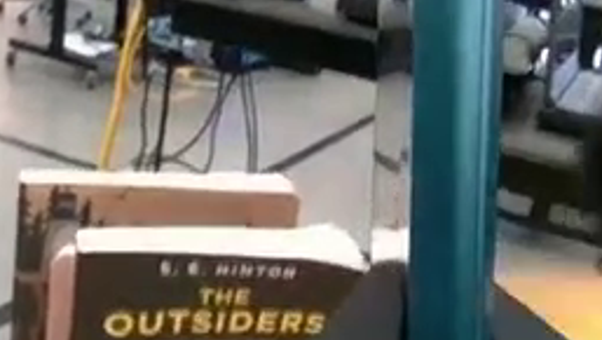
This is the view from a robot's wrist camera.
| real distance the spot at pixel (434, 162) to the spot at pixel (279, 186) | 14.6 inches. |
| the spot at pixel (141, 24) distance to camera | 36.8 inches. |
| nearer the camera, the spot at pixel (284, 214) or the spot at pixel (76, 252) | The spot at pixel (76, 252). |
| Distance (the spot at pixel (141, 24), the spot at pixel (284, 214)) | 22.4 inches. |
